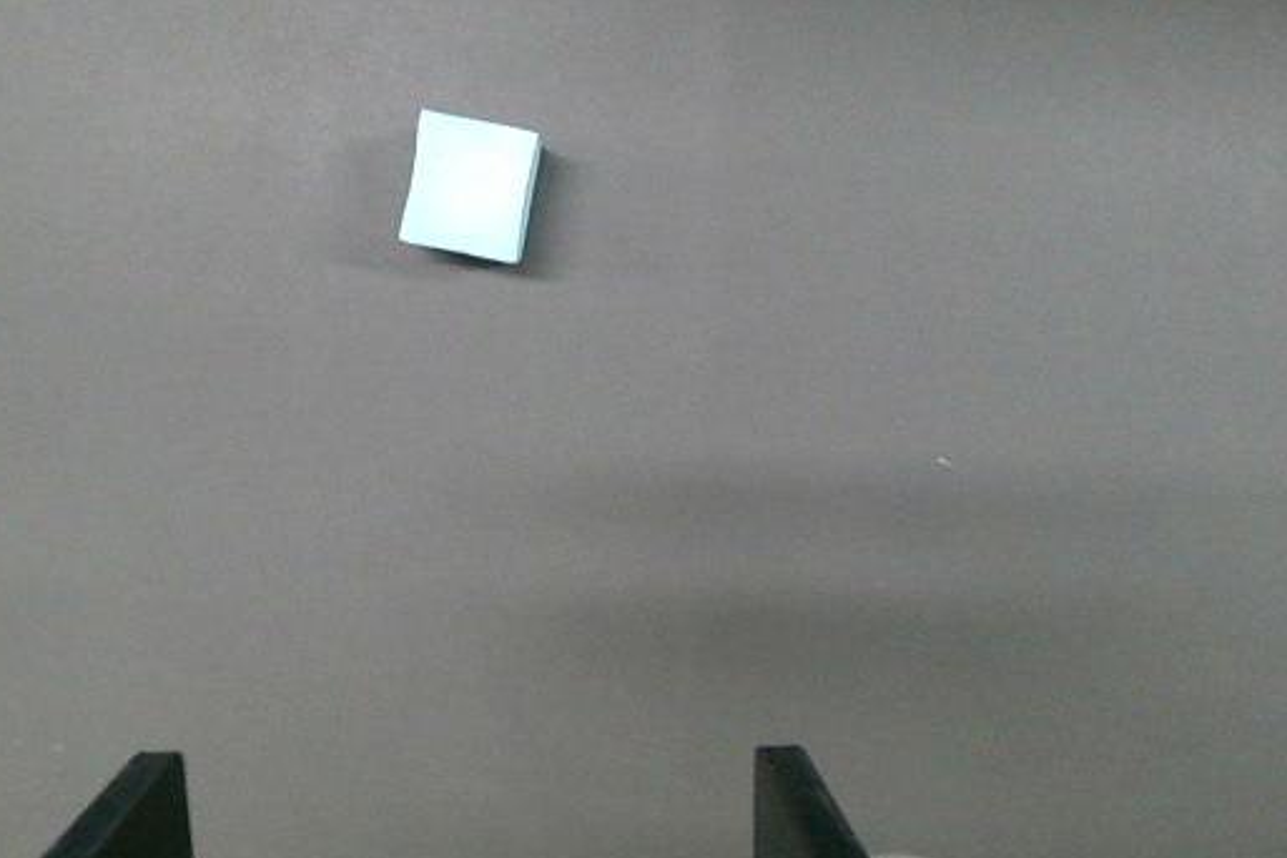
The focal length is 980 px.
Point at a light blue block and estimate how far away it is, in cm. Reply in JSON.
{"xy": [475, 169], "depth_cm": 46.1}
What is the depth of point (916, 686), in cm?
57.0
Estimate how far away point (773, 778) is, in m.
0.140
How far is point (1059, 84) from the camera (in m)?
0.500
